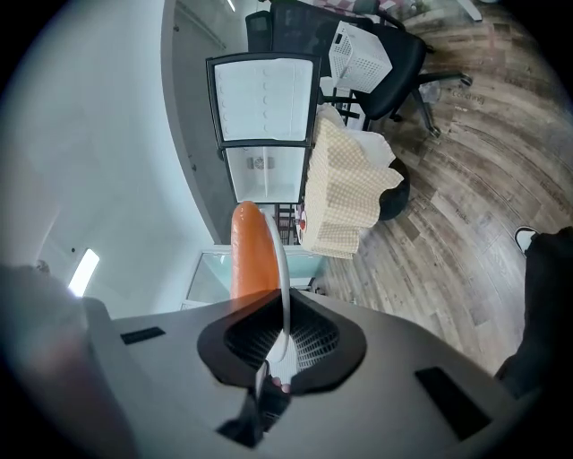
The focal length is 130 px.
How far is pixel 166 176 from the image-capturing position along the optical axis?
4.362ft

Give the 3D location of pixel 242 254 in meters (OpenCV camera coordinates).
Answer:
(-0.036, 0.022, 0.103)

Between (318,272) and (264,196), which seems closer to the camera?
(264,196)

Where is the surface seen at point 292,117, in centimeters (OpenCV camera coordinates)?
(2.1, -44.0, 46.3)

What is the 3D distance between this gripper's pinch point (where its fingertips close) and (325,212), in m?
0.461

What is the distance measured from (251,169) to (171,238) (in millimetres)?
2556

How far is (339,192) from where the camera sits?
498 millimetres

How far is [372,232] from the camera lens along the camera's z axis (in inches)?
45.33

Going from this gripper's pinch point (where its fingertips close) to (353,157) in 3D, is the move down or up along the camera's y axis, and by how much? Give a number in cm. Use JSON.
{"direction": "up", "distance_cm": 32.4}

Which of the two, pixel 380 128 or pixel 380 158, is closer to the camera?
pixel 380 158

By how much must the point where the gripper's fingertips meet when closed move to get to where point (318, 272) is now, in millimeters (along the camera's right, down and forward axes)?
(666, 937, 2630)

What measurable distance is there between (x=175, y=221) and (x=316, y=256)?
8.239ft

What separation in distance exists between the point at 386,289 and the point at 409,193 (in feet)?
2.582

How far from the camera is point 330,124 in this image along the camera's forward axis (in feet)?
1.470

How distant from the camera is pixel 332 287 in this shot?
6.993 ft

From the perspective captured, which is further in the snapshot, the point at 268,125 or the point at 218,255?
the point at 218,255

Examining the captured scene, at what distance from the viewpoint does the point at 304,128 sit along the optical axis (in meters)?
0.494

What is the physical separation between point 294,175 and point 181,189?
1561 mm

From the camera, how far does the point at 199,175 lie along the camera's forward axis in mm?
2908

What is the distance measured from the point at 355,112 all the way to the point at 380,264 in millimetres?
1509

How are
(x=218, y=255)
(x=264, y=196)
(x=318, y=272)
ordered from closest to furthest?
1. (x=264, y=196)
2. (x=218, y=255)
3. (x=318, y=272)

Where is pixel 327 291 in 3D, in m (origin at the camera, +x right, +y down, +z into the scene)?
(0.765, 1.253, 2.377)

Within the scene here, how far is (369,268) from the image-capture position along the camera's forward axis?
1194 millimetres

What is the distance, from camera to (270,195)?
87.9 centimetres

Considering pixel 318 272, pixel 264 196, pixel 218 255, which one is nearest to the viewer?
pixel 264 196

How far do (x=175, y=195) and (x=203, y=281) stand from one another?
4.833ft

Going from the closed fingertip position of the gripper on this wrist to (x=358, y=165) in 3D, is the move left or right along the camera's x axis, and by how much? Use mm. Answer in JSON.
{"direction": "right", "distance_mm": 284}
